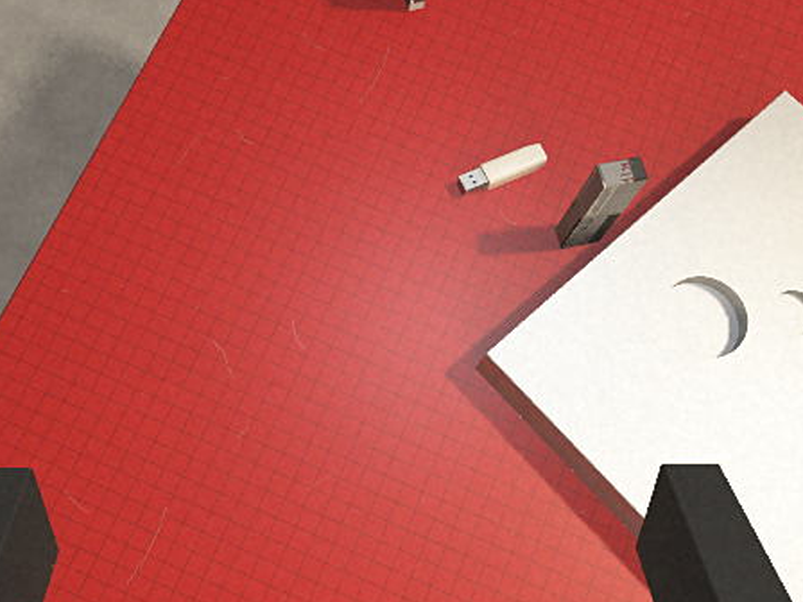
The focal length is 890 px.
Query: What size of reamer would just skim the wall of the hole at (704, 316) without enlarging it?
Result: 3.8 centimeters
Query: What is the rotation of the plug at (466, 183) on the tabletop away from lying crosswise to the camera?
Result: 26 degrees
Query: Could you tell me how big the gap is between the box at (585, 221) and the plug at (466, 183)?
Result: 3.0 centimeters
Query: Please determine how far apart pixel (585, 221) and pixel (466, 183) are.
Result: 6.0 centimeters
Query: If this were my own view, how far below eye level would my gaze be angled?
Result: 69 degrees
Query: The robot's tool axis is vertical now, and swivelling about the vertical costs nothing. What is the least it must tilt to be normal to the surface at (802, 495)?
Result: 0 degrees
